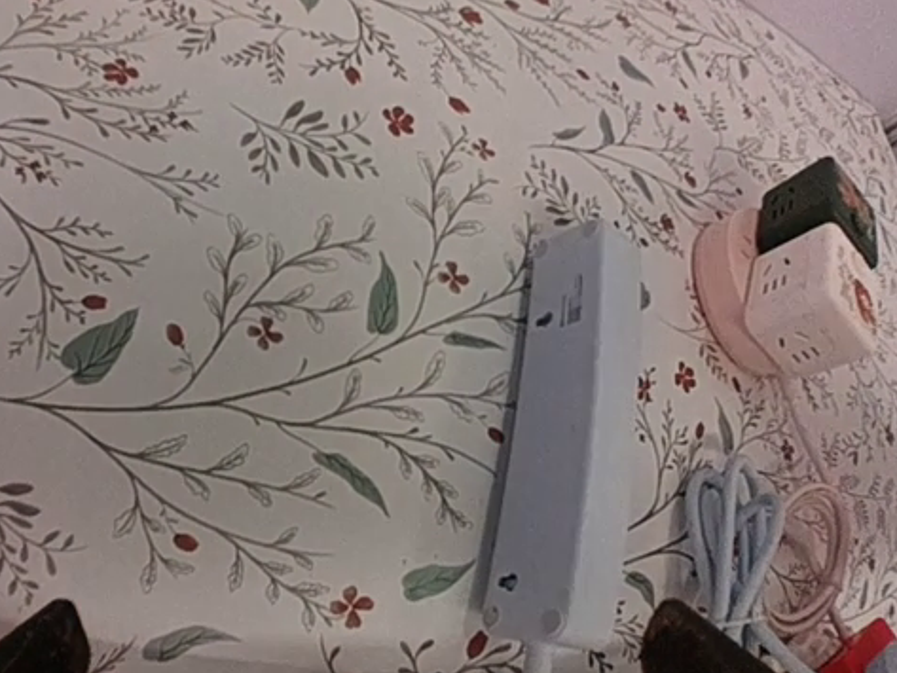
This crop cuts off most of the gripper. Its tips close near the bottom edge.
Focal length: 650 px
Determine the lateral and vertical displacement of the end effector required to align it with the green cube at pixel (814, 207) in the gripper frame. The offset is 0.245 meters to the right and 0.019 meters up.
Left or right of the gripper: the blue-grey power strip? Right.
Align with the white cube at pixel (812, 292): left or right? Going by the photo, right.
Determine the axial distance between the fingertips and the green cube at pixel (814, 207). Roughly 0.229 meters ahead of the tips.
